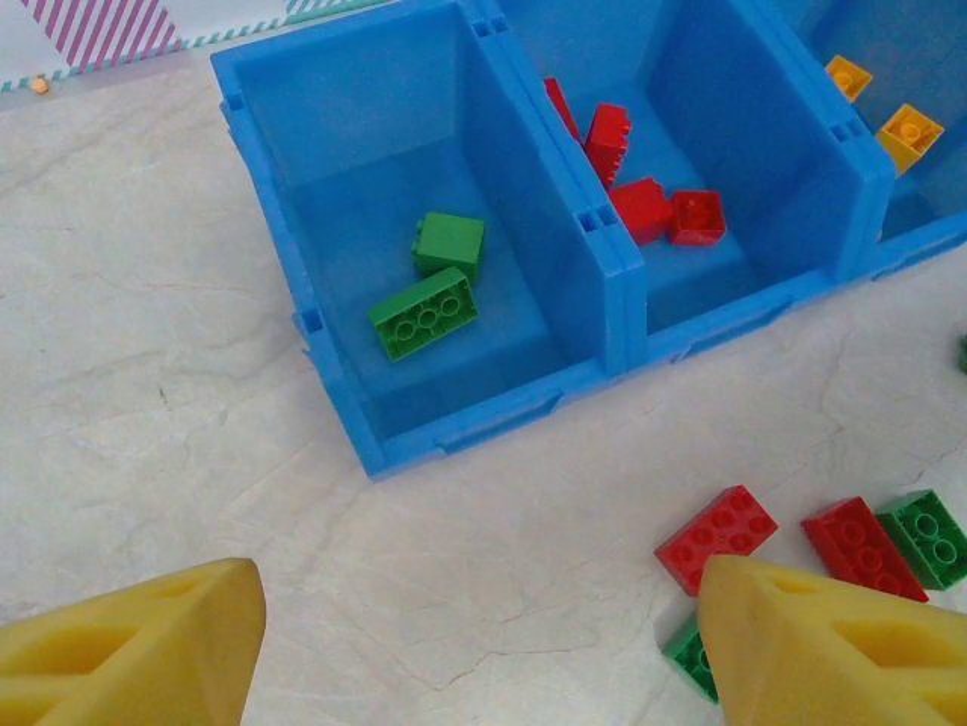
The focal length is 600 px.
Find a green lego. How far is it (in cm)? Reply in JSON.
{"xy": [447, 241], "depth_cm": 37.5}
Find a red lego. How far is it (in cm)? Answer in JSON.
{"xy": [733, 525], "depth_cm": 34.0}
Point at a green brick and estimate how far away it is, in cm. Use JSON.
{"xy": [431, 309], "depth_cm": 36.3}
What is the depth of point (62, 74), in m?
0.47
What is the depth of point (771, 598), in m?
0.07
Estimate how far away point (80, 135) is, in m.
0.43
